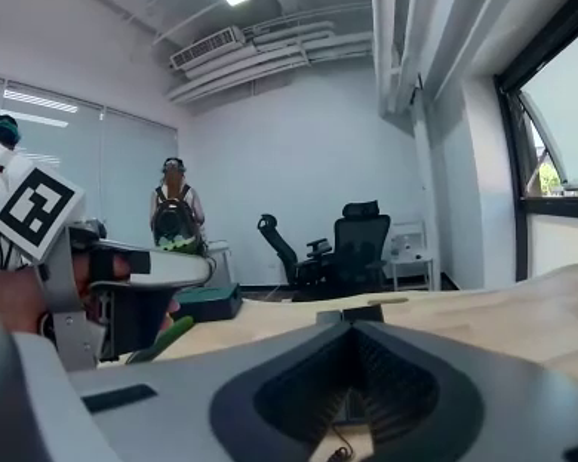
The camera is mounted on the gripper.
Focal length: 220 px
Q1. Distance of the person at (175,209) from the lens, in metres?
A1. Around 1.412 metres

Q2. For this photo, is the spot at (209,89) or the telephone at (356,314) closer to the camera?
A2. The telephone at (356,314)

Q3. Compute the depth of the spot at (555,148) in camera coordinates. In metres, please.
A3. Around 0.651 metres

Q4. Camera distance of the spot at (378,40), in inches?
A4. Around 37.7 inches

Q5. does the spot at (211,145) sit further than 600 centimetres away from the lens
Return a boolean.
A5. False

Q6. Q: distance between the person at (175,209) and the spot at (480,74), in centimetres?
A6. Around 208.7 centimetres

